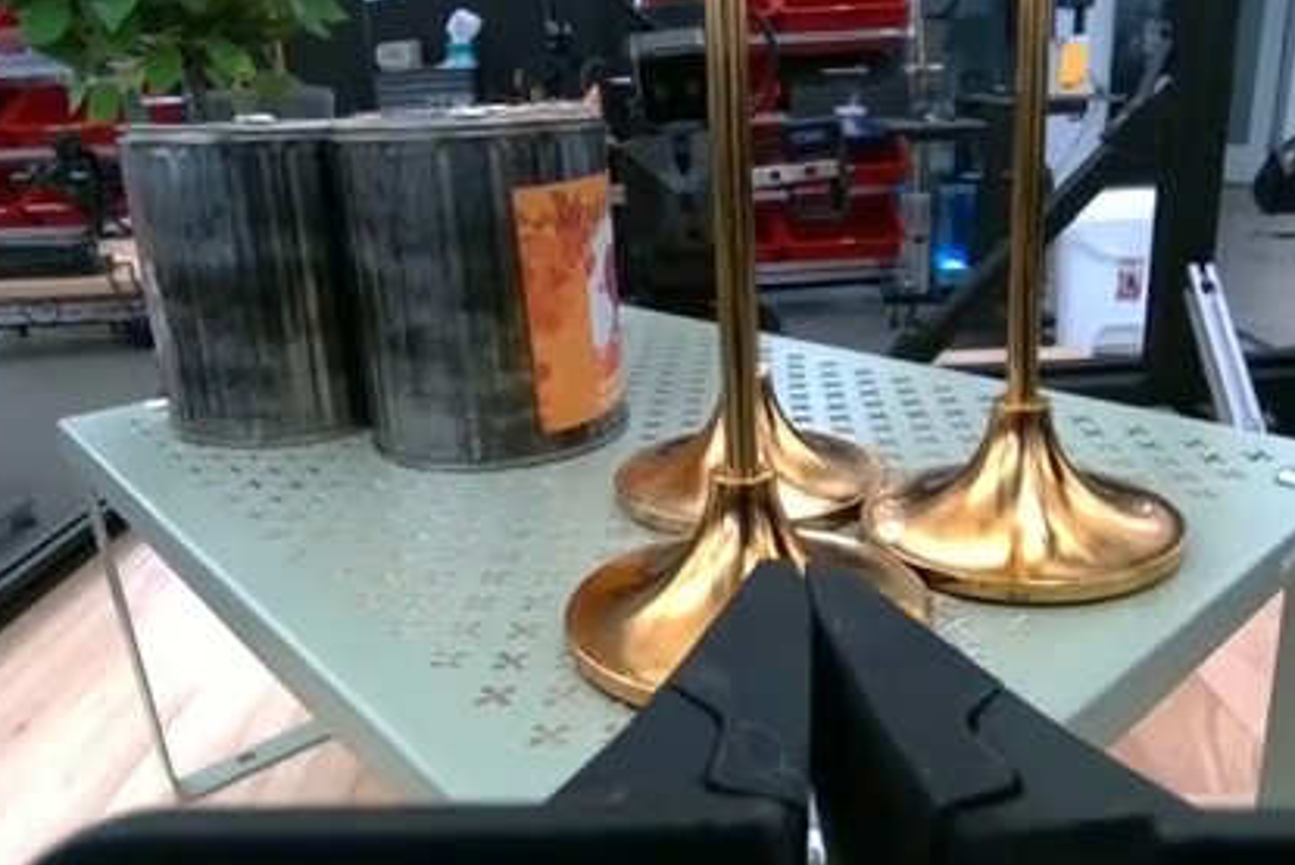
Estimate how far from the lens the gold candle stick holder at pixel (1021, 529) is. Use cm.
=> 19.8
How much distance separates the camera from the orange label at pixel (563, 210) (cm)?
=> 26.4
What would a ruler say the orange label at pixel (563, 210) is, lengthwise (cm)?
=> 6.4
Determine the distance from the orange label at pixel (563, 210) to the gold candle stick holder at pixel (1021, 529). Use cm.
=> 14.2
